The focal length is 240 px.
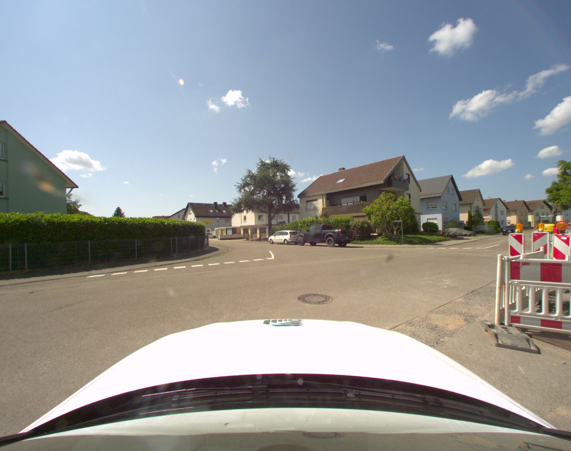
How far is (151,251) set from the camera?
14126mm

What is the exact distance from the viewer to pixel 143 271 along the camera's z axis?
9699 millimetres

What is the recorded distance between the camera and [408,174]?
33278mm

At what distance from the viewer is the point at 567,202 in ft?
75.3

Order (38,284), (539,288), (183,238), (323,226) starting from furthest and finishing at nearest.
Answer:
1. (323,226)
2. (183,238)
3. (38,284)
4. (539,288)

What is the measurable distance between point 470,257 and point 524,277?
29.3ft

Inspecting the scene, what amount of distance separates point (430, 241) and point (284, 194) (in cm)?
1983

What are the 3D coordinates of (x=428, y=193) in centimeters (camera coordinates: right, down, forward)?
(2481, -548, 4209)

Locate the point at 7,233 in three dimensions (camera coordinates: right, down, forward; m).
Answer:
(-11.22, 0.34, 9.33)

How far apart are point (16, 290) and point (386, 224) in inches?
968

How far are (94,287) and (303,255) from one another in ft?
30.8

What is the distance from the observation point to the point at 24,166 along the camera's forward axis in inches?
713

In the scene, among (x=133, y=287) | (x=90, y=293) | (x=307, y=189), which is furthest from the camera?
(x=307, y=189)

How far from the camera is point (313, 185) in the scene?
38833mm

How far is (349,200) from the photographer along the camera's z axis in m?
32.5

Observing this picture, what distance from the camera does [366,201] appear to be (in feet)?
101

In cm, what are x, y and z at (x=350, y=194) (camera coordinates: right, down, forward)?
(872, -415, 3230)

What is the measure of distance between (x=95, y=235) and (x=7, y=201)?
1213cm

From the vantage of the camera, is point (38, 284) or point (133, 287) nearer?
point (133, 287)

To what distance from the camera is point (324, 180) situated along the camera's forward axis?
126ft

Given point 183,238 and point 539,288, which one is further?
point 183,238

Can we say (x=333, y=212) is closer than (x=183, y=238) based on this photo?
No

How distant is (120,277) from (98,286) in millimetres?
1586
